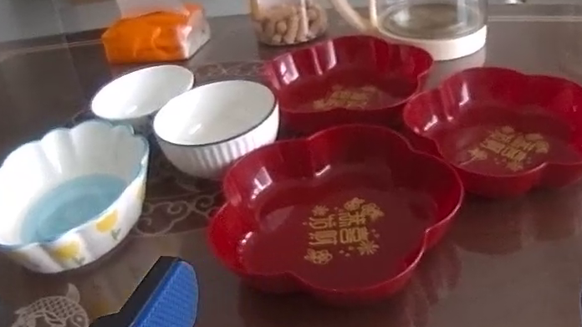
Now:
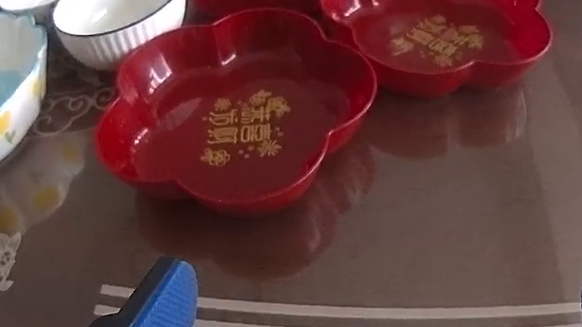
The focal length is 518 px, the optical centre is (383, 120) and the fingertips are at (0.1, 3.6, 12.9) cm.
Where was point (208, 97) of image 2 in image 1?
[304, 204]
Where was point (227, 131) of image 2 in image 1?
[327, 234]
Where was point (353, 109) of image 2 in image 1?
[442, 212]
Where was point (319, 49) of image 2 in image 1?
[407, 160]
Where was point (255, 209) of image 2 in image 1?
[364, 297]
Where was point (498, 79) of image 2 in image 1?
[565, 178]
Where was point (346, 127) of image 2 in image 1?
[438, 227]
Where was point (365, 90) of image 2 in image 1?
[452, 195]
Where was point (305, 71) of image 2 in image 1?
[394, 180]
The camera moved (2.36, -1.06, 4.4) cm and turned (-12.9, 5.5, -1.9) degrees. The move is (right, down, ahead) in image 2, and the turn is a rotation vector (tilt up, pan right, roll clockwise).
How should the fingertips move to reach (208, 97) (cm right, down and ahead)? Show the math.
Match in image 1: (304, 204)
Lens distortion: too large to triangulate
Depth by eye ~ 35.9 cm
Right of the camera ~ -12.7 cm
Down from the camera ~ -1.7 cm
From the fingertips = (right, down, depth) - fingertips = (-12.7, -1.7, 35.9) - (0.1, 3.6, 12.9) = (-12.8, -5.3, 23.0) cm
Would closing now pinch that exact spot? no
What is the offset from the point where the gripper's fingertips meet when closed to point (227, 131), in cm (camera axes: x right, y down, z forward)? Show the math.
Match in image 1: (327, 234)
Lens distortion: small
Without the rotation = (327, 234) rotated by (12.9, -5.5, 1.9) degrees = (276, 114)
Shift in x = 276 - 227 = 49 px
Pixels from centre = 276 - 383 = -107 px
Depth = (focal length * move right - pixels from centre * move ahead) / shift = (518 * 2.36 - (-107) * 4.4) / 49 = (1222.48 - (-470.8)) / 49 = 1693.28 / 49 = 34.6 cm
Right of the camera ~ -10.7 cm
Down from the camera ~ 0.8 cm
From the fingertips = (right, down, depth) - fingertips = (-10.7, 0.8, 34.6) - (0.1, 3.6, 12.9) = (-10.8, -2.8, 21.7) cm
Would closing now pinch that exact spot? no
